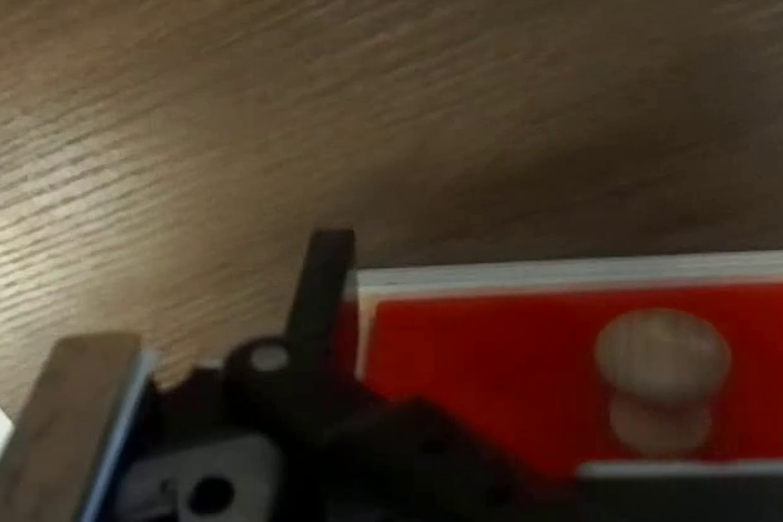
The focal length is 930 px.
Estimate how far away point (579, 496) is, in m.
0.083
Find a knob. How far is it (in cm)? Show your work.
Pixel: (663, 368)
Edge pixels: (601, 382), (725, 382)
Size in the image = 725 − 601 = 124 px
True size ≈ 2.2 cm
Distance from the camera = focal length × true size / size in the image = 930 × 2.2 / 124 = 16.5 cm
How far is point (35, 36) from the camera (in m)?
0.201
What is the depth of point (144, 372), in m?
0.110
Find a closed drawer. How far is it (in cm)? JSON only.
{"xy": [518, 363], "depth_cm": 18.9}
